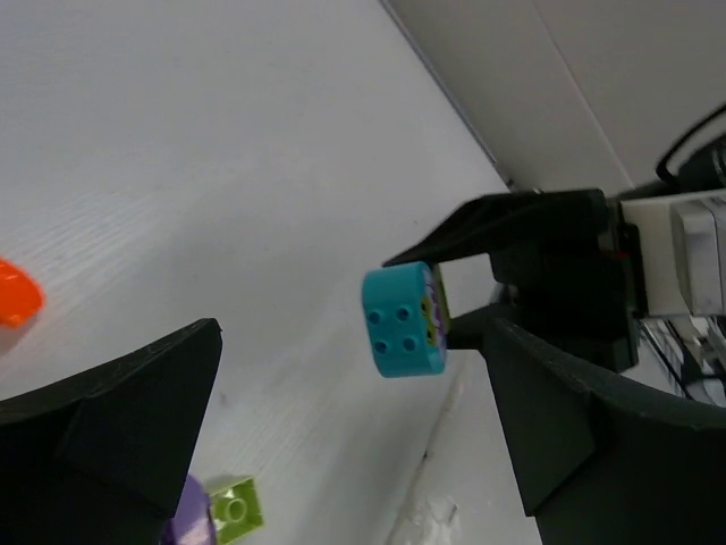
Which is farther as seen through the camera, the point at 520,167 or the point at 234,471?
the point at 520,167

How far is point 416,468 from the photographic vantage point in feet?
1.32

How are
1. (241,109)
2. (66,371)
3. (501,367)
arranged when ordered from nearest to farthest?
(501,367) → (66,371) → (241,109)

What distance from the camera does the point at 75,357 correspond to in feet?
0.85

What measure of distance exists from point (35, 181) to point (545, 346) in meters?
0.31

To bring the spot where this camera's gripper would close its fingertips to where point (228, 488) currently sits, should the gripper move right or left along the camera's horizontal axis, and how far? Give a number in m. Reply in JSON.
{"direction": "left", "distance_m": 0.079}

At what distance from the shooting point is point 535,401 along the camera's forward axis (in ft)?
0.34

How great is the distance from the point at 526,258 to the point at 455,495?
10.60 inches

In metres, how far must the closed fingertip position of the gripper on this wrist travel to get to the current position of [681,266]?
0.15

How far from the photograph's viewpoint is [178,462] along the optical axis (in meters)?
0.12

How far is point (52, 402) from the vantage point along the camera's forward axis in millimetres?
80

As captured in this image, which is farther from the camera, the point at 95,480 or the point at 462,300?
the point at 462,300

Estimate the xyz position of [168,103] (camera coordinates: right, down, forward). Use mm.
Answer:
(-158, -139, 351)

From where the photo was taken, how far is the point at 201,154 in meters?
0.36

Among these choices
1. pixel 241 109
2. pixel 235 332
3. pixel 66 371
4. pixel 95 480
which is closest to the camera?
pixel 95 480

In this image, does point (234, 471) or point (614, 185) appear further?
point (614, 185)

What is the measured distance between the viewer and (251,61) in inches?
16.76

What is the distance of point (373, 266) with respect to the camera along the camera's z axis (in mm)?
450

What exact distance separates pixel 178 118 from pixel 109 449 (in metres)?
0.33

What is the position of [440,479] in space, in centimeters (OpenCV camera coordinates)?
(7.0, 19.0, 41.8)

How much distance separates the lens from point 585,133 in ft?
2.27

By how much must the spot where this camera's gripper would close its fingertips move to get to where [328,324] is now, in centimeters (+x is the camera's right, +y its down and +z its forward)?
(-2.7, 2.3, 24.0)

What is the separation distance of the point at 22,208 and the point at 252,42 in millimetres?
274

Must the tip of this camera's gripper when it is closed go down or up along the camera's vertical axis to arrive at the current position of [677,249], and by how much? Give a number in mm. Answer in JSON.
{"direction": "up", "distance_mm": 29}

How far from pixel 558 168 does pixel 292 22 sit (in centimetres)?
49.1

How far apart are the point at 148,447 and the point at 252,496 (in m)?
0.20

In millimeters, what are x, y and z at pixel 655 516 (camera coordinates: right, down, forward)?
(43, 35, 65)
